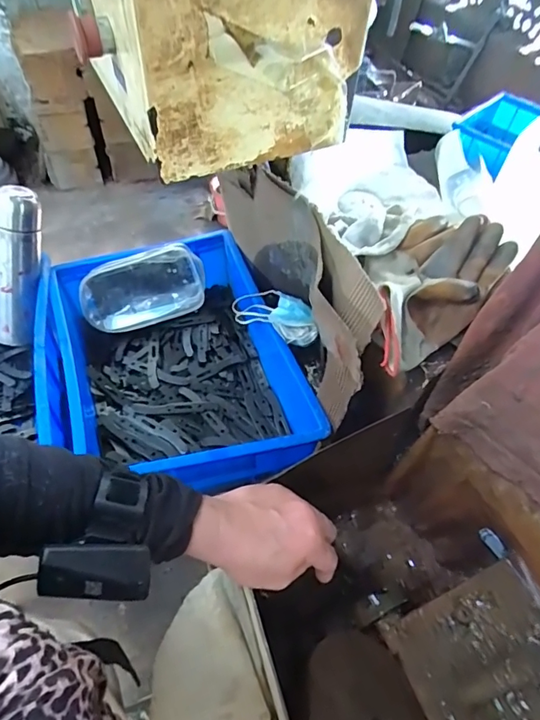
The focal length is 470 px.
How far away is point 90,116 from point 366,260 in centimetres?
169.6

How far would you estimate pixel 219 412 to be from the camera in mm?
697

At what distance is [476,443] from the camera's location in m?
0.41

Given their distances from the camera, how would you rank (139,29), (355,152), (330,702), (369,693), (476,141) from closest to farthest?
(139,29) → (330,702) → (369,693) → (355,152) → (476,141)

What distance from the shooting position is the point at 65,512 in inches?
12.55

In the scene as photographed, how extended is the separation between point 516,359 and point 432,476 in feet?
0.61

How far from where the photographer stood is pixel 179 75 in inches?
14.44

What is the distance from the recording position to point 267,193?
0.62 meters

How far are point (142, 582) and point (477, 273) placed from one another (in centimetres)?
43.9

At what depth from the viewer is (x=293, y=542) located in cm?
37.4

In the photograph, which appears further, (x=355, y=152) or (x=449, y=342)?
(x=355, y=152)

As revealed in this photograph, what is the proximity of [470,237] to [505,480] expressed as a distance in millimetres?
264

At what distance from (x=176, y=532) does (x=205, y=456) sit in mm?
203

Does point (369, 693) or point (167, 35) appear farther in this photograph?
point (369, 693)

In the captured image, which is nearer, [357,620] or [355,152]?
[357,620]

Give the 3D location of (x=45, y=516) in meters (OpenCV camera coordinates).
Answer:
(-0.150, 0.104, 0.312)

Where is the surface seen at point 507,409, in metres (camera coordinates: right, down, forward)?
(0.193, 0.040, 0.381)

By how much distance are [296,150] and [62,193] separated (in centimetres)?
187.9

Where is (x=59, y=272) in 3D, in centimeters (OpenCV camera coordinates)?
(-33.1, -13.7, 73.8)

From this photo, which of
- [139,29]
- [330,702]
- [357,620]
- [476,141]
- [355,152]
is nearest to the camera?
[139,29]

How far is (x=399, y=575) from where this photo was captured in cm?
57.5

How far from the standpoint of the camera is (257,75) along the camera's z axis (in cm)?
39.0

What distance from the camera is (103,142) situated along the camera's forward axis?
6.176 ft
